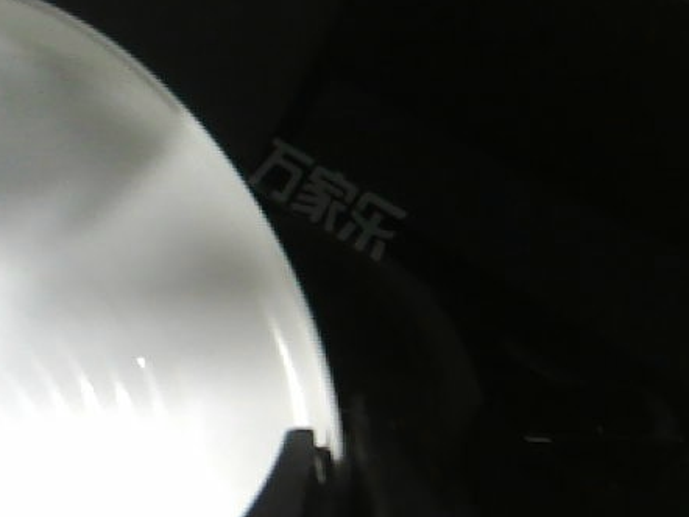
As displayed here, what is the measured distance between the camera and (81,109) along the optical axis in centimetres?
14.4

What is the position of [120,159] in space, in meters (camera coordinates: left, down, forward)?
(0.043, -0.019, 0.148)

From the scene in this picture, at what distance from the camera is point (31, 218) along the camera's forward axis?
15.3 cm

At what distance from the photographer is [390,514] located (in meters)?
0.084

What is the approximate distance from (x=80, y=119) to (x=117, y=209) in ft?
0.061

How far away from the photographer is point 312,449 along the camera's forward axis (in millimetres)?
104

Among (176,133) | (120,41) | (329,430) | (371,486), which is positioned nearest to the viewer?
(371,486)

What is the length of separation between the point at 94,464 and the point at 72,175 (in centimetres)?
6.0

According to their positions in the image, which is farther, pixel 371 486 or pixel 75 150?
pixel 75 150

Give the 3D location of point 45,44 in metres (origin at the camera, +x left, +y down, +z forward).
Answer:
(0.054, -0.038, 0.138)

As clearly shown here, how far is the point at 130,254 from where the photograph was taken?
0.153 metres

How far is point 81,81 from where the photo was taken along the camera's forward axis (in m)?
0.142

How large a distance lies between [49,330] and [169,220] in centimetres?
3.7

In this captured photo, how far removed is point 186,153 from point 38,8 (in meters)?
0.035

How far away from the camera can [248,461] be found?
146mm

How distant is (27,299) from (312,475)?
0.089 m

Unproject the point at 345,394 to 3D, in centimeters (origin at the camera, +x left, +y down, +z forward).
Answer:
(0.0, 3.3, 18.2)

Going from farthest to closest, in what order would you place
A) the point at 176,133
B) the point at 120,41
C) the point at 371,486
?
the point at 120,41 > the point at 176,133 > the point at 371,486

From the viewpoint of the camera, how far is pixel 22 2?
13.6 centimetres

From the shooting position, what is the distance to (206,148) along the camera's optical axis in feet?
0.461

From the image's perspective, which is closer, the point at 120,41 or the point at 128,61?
the point at 128,61
